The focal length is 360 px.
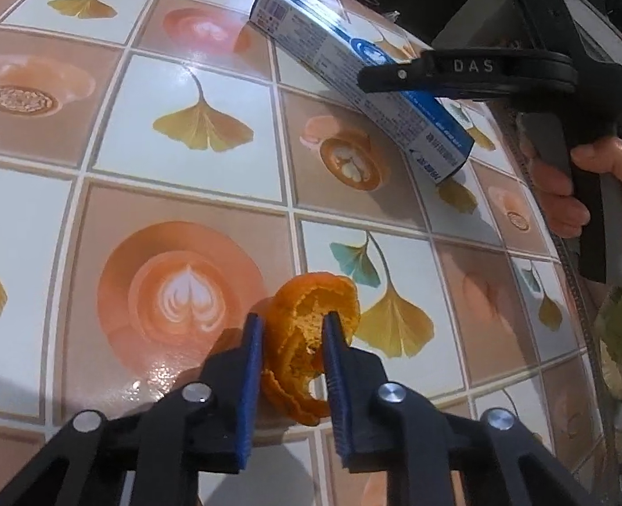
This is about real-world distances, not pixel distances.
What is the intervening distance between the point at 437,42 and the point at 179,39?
1.050 metres

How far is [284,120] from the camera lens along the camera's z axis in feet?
0.664

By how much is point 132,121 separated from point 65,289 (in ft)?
0.291

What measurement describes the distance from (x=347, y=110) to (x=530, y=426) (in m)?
0.258

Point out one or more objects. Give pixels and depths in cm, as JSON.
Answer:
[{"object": "orange peel", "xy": [308, 326], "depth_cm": 12.3}, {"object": "tiled tabletop", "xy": [171, 128], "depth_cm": 15.9}]

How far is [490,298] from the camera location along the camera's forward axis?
22.6cm

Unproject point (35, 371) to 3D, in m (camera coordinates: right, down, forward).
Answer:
(-0.088, 0.039, 0.086)

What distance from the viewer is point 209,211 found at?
15.0cm

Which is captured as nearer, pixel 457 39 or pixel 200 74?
pixel 200 74

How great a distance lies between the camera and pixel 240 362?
0.303 feet

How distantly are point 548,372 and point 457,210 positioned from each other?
151 millimetres

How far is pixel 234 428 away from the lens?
0.070 m

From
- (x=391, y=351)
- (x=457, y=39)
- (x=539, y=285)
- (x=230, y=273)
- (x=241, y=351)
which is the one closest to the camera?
(x=241, y=351)

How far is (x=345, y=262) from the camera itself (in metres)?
0.176

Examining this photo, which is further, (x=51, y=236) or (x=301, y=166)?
(x=301, y=166)

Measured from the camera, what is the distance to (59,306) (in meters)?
0.100

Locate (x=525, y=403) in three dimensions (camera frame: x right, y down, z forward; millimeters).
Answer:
(148, 103, 198)

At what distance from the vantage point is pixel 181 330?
12.2 centimetres
